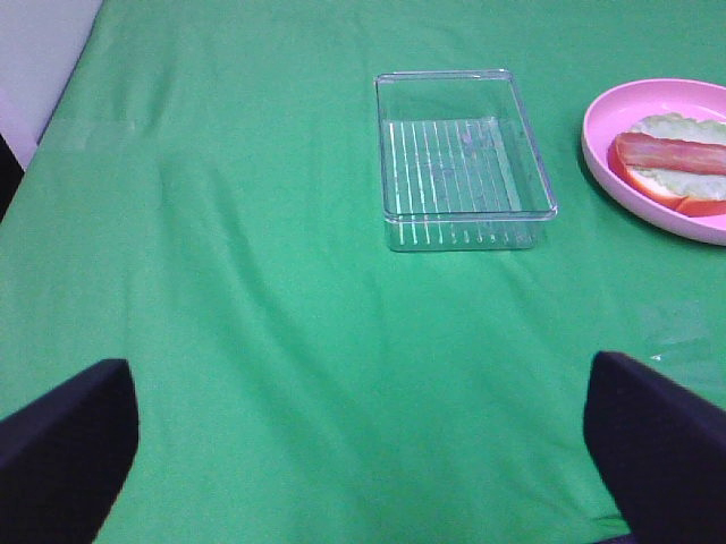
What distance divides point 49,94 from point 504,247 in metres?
0.480

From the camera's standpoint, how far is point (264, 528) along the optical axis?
0.330 m

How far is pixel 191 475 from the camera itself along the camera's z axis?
0.350m

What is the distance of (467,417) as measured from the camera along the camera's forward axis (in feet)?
1.223

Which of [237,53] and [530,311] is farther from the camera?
[237,53]

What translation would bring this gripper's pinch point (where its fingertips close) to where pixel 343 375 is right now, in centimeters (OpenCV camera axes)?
(-1.2, 5.8, 27.1)

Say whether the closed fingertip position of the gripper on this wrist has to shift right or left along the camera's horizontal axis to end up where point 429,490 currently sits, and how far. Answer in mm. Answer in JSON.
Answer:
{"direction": "right", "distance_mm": 42}

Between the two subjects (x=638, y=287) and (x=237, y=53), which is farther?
(x=237, y=53)

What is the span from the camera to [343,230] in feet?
1.567

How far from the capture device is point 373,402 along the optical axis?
0.379m

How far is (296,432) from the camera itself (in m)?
0.366

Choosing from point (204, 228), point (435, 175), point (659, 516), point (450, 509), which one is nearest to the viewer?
point (659, 516)

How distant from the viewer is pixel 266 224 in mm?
482

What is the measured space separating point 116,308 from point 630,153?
44.9 centimetres

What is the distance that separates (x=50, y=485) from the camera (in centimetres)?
8.9

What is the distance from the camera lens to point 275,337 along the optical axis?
411 millimetres

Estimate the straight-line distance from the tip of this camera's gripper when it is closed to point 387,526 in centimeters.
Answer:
24.9

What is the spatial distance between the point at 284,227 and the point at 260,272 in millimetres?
51

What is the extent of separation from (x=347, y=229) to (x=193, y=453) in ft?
0.696

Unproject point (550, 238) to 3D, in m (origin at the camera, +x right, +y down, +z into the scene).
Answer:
(0.160, -0.007, 0.473)

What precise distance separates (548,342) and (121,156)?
0.415 meters

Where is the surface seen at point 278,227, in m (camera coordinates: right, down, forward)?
(-0.071, -0.017, 0.480)

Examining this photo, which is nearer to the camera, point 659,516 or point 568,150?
point 659,516

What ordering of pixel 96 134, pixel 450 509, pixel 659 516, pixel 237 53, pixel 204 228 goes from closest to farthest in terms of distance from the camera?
pixel 659 516 < pixel 450 509 < pixel 204 228 < pixel 96 134 < pixel 237 53

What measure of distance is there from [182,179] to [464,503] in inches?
14.20

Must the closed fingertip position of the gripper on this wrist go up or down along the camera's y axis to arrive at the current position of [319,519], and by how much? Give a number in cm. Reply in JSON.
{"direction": "down", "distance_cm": 13.0}

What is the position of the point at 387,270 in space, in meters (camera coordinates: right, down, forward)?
(0.021, 0.019, 0.451)
